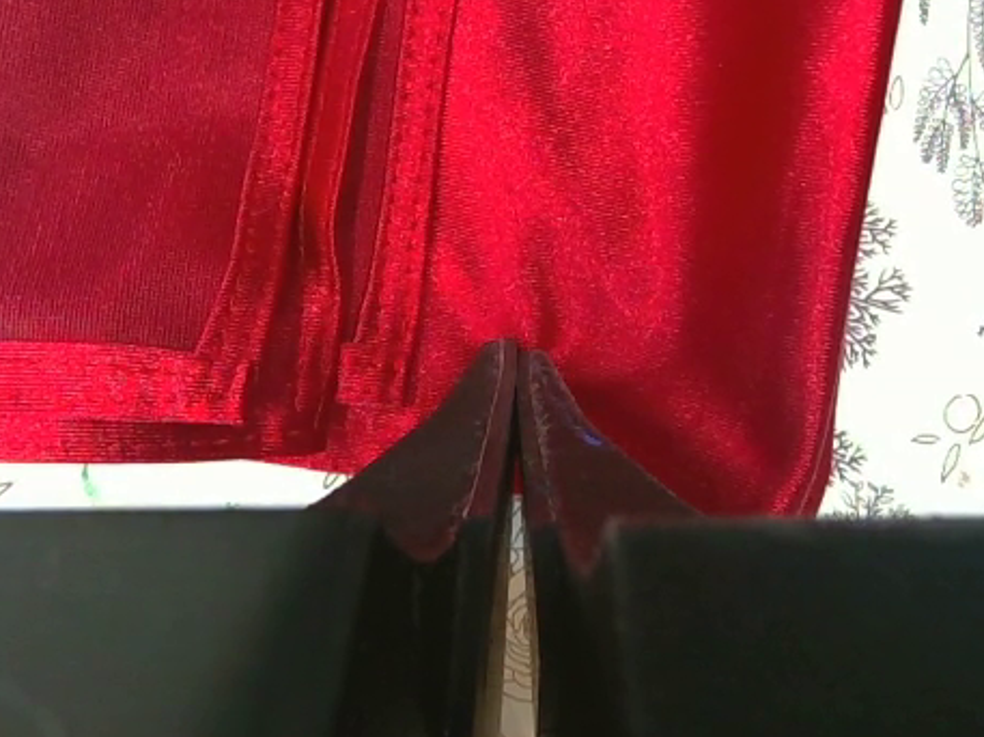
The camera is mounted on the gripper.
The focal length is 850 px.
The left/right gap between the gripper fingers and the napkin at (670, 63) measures 2.6 cm right.
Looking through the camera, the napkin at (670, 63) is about 14.5 cm away.
